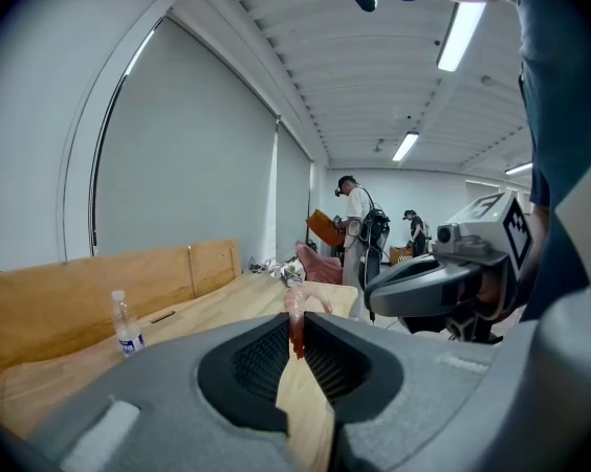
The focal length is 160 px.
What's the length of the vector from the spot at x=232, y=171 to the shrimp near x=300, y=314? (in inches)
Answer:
58
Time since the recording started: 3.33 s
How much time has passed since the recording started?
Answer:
3.33 seconds
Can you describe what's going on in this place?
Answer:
A gripper with dark ribbed jaws is held over a light wooden table, with a pinkish item at its tips and a plastic bottle off to the left. Another handheld gripper with a black-and-white marker is on the right. In the background, people wearing caps or headgear stand in a bright white room with long ceiling lights.
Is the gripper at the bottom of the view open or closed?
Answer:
The gripper's jaws are nearly closed, with a pinkish item between their tips.
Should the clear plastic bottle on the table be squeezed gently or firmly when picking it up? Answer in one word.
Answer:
Gently
